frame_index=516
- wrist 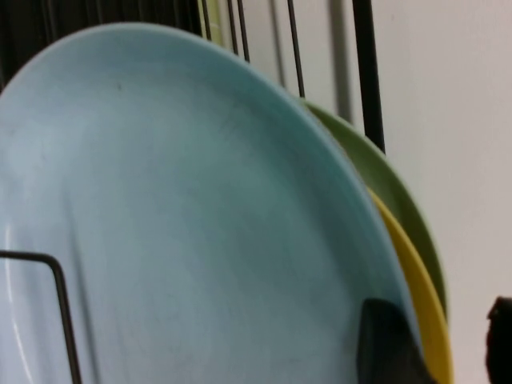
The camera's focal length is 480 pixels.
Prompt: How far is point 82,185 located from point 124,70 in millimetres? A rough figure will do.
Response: Looks like 43 mm.

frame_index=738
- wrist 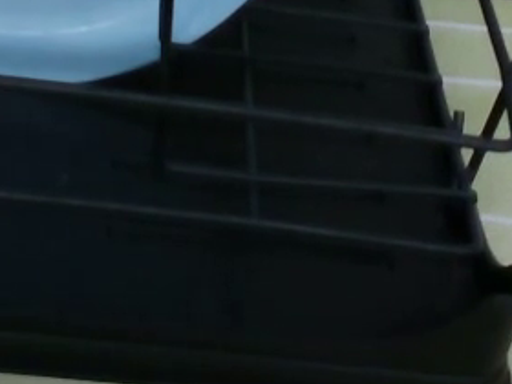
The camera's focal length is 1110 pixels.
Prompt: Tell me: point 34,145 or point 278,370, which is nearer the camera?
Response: That's point 278,370.

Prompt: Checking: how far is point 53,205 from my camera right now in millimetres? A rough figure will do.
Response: It's about 322 mm away.

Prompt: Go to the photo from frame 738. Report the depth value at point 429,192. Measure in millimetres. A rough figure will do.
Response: It's about 349 mm away.

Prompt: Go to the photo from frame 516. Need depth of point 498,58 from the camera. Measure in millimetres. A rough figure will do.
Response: Roughly 233 mm from the viewpoint.

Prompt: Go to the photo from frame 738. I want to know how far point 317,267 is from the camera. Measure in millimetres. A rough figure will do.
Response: Roughly 323 mm.

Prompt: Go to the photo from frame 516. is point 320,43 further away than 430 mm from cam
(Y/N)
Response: N

